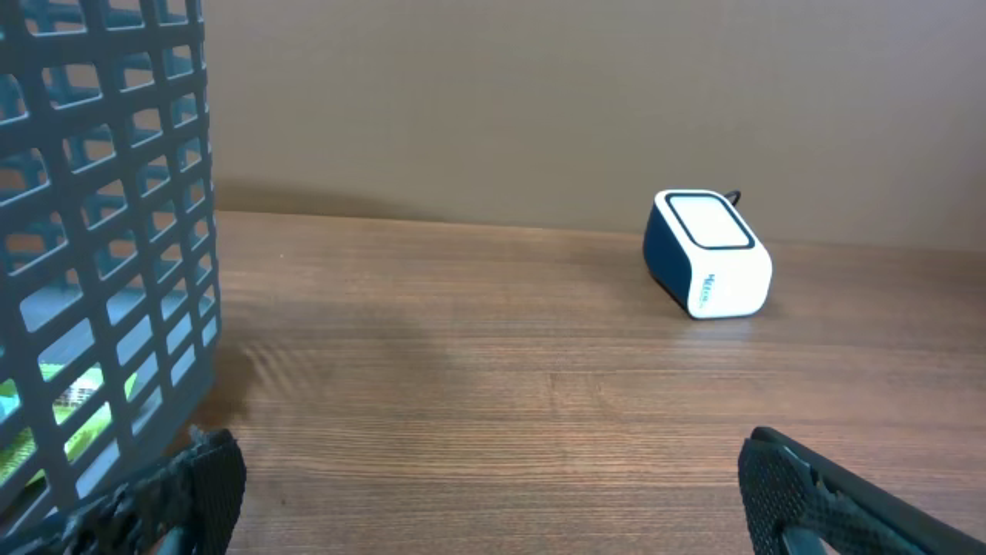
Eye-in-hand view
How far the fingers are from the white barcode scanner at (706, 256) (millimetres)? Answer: 416
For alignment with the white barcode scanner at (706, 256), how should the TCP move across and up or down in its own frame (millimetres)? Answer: right: 195, down: 111
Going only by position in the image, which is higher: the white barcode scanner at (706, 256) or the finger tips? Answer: the white barcode scanner at (706, 256)
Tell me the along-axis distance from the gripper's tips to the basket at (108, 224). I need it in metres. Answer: 0.124
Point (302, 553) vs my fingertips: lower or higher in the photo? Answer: lower
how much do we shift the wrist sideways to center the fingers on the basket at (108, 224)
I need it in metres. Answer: left: 0.160
